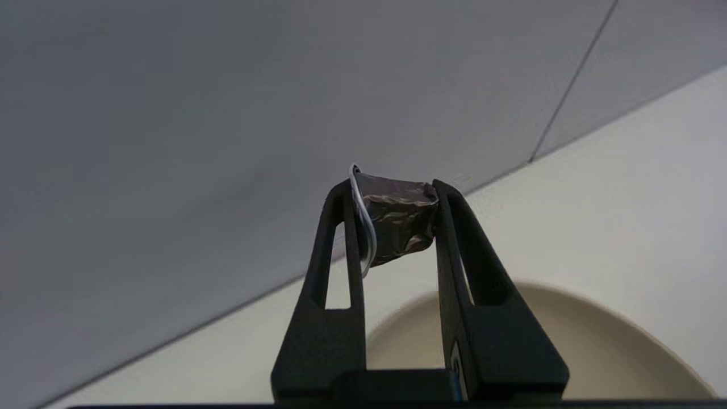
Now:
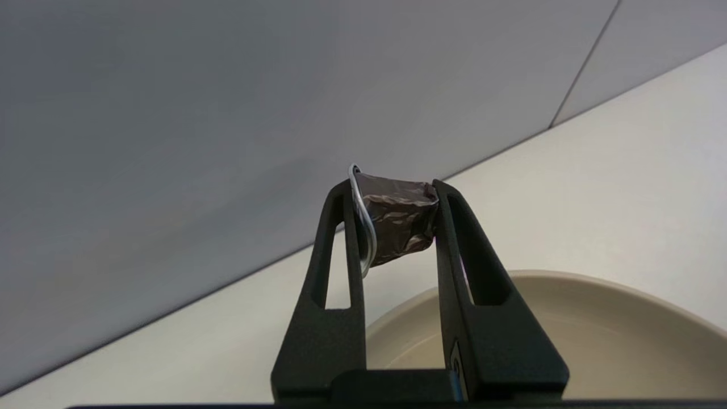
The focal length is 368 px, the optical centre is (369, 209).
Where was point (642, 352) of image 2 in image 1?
[573, 336]
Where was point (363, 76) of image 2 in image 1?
[371, 148]
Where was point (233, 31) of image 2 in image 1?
[292, 136]
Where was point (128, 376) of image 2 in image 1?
[205, 354]
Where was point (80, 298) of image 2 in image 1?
[177, 299]
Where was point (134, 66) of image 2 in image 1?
[236, 161]
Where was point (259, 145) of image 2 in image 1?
[301, 195]
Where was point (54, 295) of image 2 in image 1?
[164, 297]
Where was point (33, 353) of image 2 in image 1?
[143, 337]
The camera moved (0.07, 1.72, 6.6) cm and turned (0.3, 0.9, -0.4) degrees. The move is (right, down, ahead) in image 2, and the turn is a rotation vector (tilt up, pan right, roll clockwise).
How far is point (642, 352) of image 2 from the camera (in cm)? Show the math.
Same point in image 1: (573, 336)
Lens distortion: small
With the camera's turn undone = (573, 336) rotated by (-0.3, -0.9, 0.4) degrees = (565, 338)
Parallax in x = 565 - 642 = -77 px
Pixels from centre = 565 - 369 = 196 px
Depth = (focal length * move right - pixels from centre * move ahead) / parallax = (368 * 0.07 - 196 * 6.6) / (-77) = (25.76 - 1293.6) / (-77) = -1267.84 / (-77) = 16.5 cm
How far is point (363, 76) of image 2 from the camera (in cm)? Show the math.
Same point in image 1: (371, 148)
Lens distortion: small
With the camera's turn undone = (371, 148) rotated by (-0.3, -0.9, 0.4) degrees = (366, 150)
Parallax in y = 150 - 76 = 74 px
Pixels from centre = 150 - 209 = -59 px
Depth = (focal length * move down - pixels from centre * move ahead) / parallax = (368 * 1.72 - (-59) * 6.6) / 74 = (632.96 - (-389.4)) / 74 = 1022.36 / 74 = 13.8 cm
